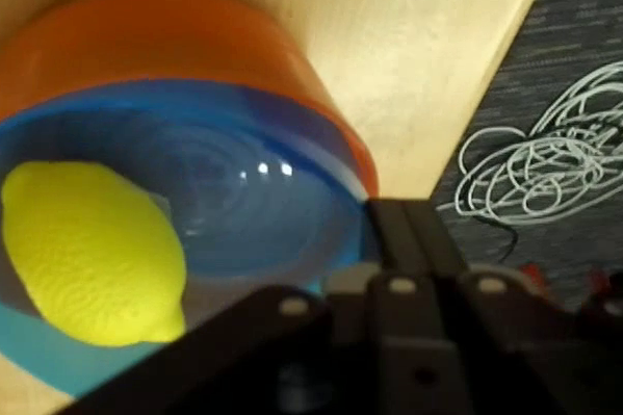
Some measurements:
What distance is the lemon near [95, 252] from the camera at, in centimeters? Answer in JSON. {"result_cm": 18.3}
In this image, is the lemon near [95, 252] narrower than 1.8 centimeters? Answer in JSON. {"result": false}
